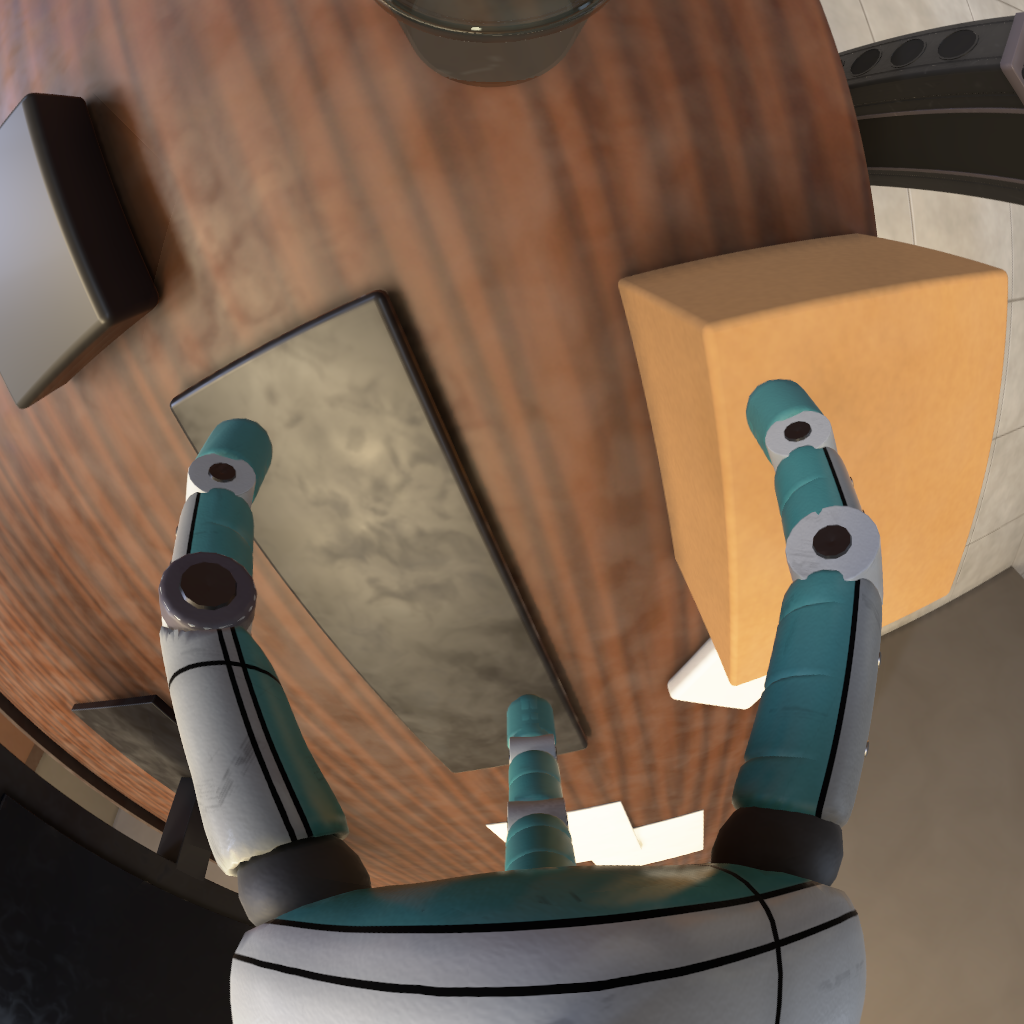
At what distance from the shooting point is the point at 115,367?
260mm

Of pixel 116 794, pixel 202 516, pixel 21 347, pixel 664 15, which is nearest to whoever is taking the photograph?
pixel 202 516

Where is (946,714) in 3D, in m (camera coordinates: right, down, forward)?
(1.976, 0.921, 1.457)

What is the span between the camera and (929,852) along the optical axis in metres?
1.064

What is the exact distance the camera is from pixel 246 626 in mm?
61

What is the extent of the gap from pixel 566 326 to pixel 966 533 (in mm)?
284

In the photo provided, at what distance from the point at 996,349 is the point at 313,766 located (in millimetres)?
299

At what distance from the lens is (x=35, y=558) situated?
35.2cm

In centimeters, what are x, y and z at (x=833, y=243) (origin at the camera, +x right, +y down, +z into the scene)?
(18.9, -15.8, 21.3)

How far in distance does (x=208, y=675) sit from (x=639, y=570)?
35.8cm

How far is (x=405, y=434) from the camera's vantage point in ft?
0.941

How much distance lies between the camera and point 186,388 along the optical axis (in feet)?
0.905

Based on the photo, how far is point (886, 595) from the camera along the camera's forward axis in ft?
0.757

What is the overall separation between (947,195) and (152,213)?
6.116 ft

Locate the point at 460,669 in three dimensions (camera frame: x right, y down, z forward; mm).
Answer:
(-45, 138, 411)

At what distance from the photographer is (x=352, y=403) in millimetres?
274

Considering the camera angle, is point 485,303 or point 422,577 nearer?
point 485,303

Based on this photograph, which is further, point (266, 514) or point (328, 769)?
point (328, 769)

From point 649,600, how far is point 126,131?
53.1cm

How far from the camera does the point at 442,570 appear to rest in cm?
34.7

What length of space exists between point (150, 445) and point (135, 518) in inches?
3.22

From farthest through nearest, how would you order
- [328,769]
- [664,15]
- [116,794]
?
[116,794], [328,769], [664,15]

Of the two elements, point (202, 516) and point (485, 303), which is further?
point (485, 303)
